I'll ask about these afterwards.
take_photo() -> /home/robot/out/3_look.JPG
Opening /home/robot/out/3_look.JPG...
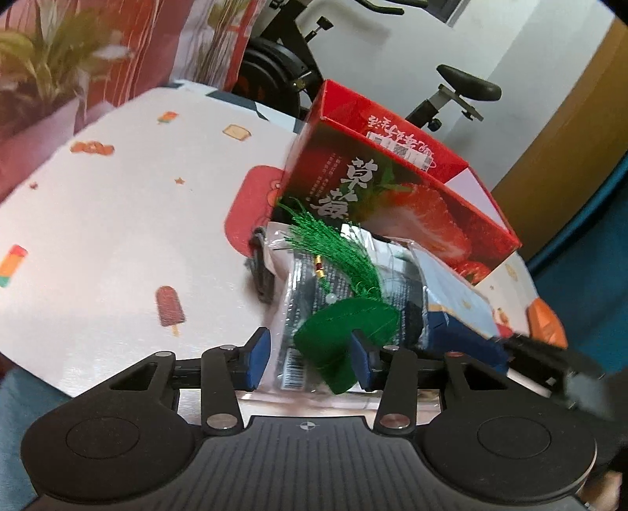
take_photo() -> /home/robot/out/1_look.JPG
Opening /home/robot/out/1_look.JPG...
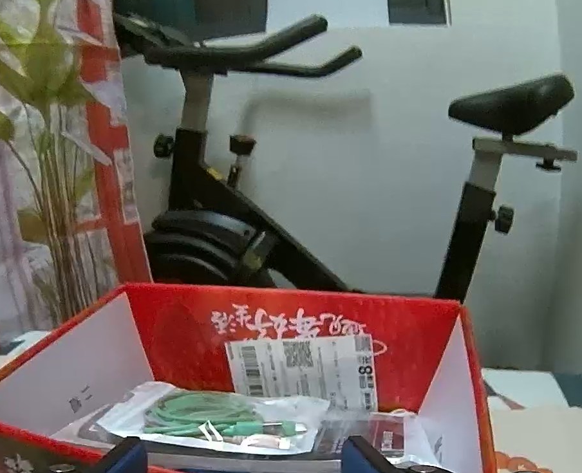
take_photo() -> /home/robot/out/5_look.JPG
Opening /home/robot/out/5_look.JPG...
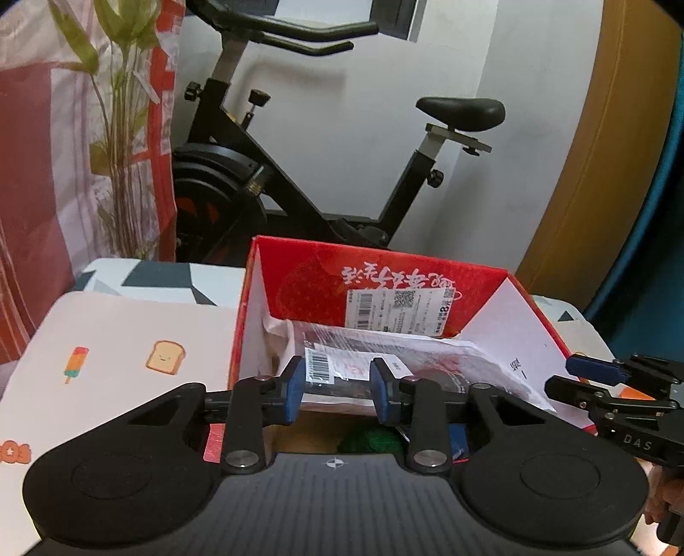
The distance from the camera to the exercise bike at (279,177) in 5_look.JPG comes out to 797 mm.
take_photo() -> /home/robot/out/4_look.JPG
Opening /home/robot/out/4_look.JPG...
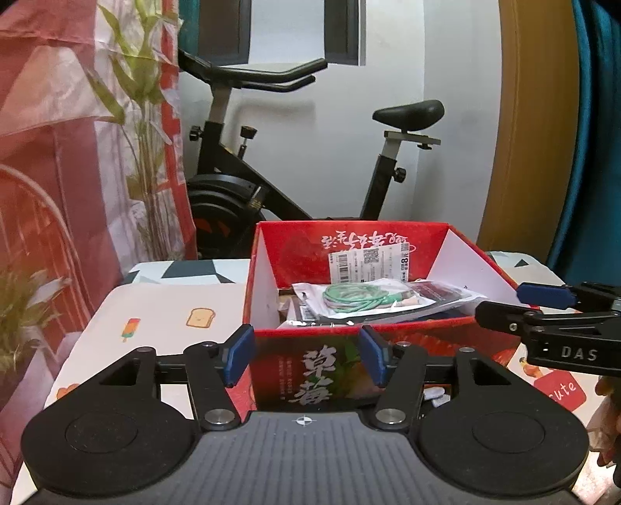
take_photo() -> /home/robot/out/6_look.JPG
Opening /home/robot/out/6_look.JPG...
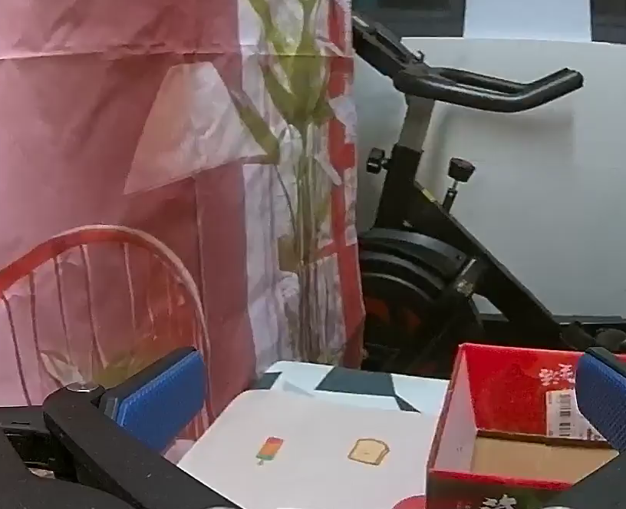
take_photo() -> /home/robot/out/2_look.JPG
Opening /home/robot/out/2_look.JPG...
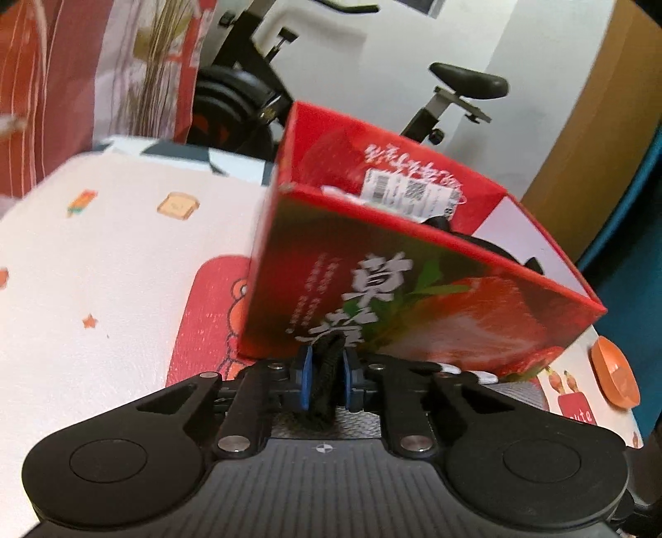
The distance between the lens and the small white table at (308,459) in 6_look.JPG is 625 mm.
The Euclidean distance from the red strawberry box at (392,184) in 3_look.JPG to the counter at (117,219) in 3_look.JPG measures 270 mm.
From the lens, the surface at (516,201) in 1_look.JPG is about 1079 mm away.
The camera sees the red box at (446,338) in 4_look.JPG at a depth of 228 mm.
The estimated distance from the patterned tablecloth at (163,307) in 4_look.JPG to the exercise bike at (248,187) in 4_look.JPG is 575 mm.
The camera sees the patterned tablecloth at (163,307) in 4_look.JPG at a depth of 421 mm.
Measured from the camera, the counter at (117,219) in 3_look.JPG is 232 mm away.
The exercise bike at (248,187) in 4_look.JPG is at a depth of 902 mm.
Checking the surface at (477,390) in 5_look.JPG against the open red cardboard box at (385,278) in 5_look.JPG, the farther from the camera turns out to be the open red cardboard box at (385,278) in 5_look.JPG.
